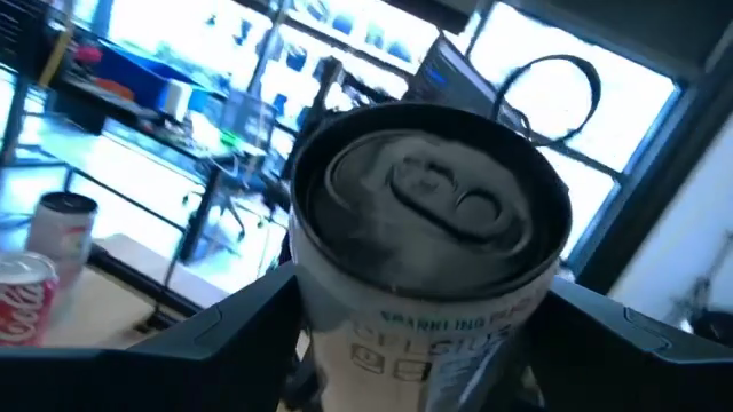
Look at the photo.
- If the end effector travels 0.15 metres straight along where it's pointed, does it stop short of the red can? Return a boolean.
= True
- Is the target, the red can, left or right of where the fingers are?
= left
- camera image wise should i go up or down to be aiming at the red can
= down
